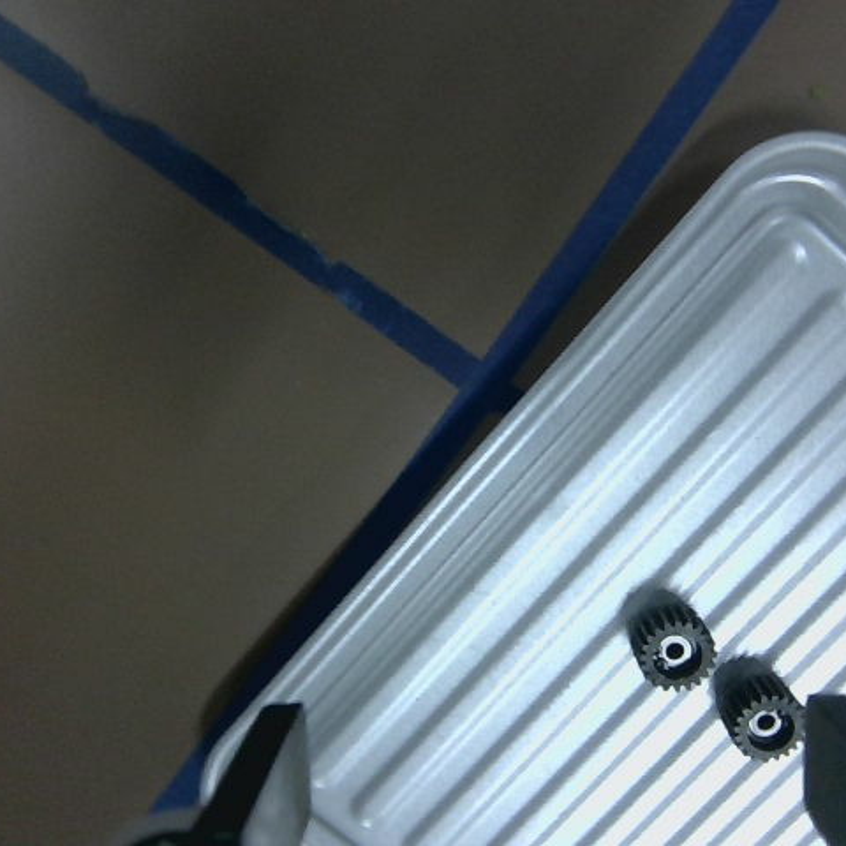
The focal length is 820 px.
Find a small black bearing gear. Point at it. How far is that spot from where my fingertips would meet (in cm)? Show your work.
Where the fingertips would meet: pixel (550, 718), depth ≈ 16.0 cm
Small black bearing gear: pixel (672, 644), depth ≈ 23.2 cm
Ahead = object depth − fingertip depth = 23.2 − 16.0 = 7.2 cm
Right of the fingertips ≈ 4.0 cm
Down from the fingertips ≈ 0.5 cm
Straight-line distance = √(ahead² + right² + down²) = √(7.2² + 4.0² + 0.5²) = 8.3 cm
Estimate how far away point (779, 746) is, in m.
0.23
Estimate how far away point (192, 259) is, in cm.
22.3
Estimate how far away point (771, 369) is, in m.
0.23
